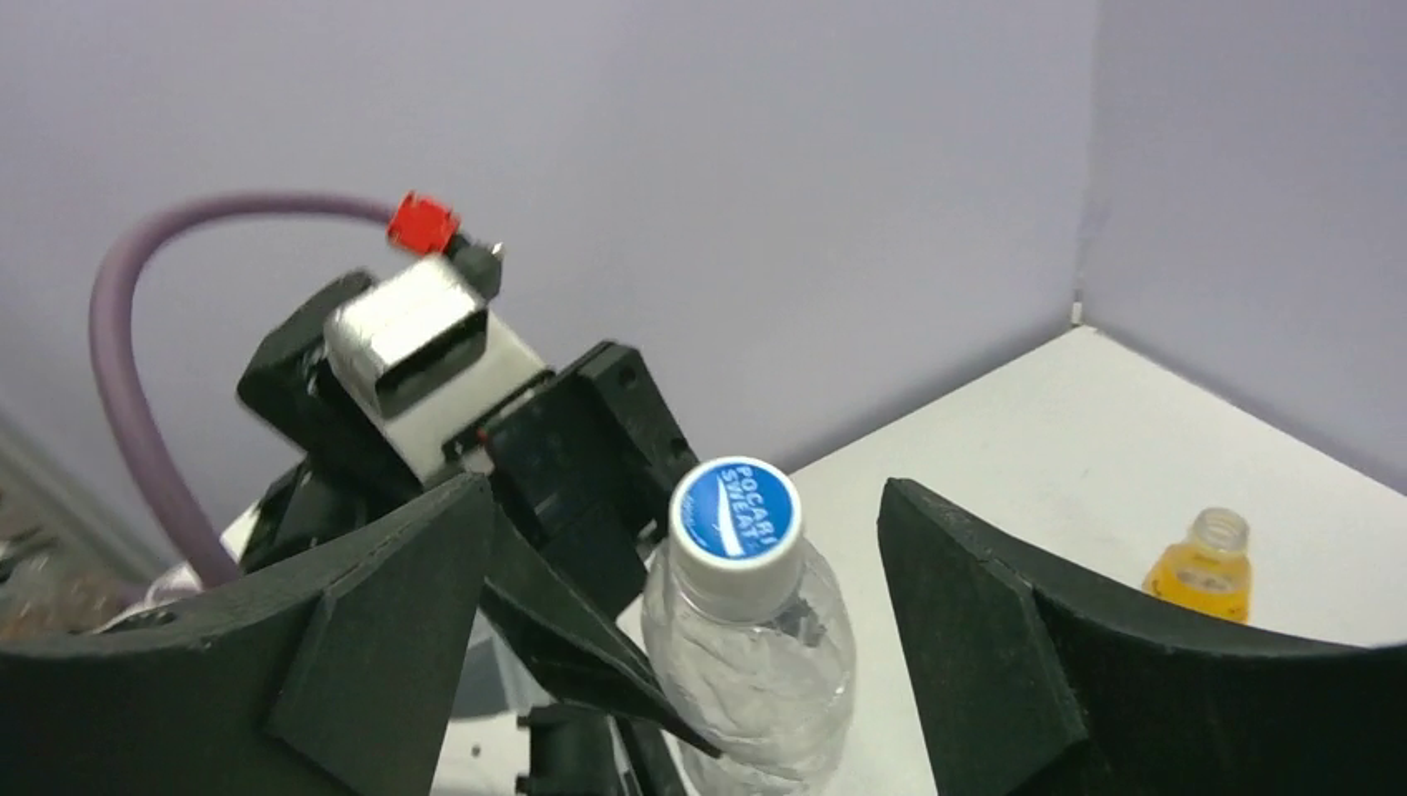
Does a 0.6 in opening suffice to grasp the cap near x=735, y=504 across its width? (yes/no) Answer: no
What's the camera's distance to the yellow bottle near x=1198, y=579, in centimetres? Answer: From the lens, the yellow bottle near x=1198, y=579 is about 45.8 cm away.
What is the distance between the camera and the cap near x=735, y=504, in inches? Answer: From the viewpoint of this photo, the cap near x=735, y=504 is 6.4 in away.
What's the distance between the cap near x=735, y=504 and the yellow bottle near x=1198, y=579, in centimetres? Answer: distance from the cap near x=735, y=504 to the yellow bottle near x=1198, y=579 is roughly 44.0 cm
